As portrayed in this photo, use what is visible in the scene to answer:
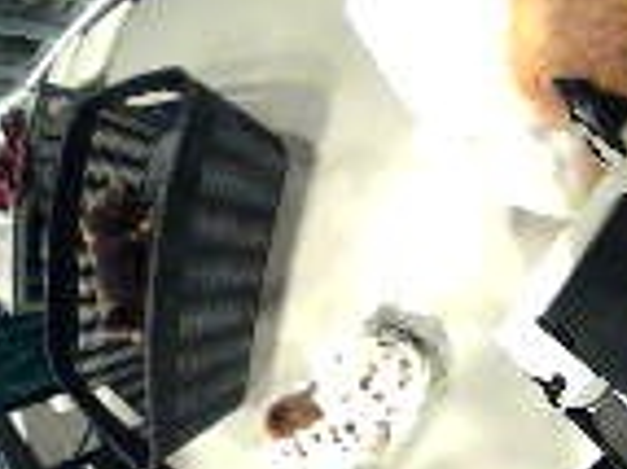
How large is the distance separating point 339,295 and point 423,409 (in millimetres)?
132

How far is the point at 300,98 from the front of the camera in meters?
0.361

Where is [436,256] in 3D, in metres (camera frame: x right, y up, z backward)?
(0.100, -0.015, -0.264)

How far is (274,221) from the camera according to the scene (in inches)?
14.05

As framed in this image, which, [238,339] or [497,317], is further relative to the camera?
[238,339]

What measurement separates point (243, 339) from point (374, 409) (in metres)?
0.185

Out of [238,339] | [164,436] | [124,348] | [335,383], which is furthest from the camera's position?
[124,348]

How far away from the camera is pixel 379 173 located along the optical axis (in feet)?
0.989

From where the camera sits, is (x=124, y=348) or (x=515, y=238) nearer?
(x=515, y=238)

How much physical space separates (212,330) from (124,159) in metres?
0.319

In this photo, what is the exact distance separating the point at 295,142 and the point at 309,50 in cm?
10.9

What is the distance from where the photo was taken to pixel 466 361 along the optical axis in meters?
0.237

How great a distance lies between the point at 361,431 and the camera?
8.57 inches

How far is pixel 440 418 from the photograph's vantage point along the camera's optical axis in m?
0.241

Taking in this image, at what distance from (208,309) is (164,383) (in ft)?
0.246

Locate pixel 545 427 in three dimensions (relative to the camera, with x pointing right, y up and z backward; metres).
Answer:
(0.185, -0.149, -0.190)

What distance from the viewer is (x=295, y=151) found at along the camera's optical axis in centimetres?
35.5

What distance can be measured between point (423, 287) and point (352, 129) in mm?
163

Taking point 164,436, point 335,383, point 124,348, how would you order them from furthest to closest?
point 124,348
point 164,436
point 335,383

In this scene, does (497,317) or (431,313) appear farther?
(431,313)

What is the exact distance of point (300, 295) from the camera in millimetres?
333

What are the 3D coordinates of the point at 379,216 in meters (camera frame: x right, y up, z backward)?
(0.057, 0.017, -0.296)

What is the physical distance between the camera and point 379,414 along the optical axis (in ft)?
0.670
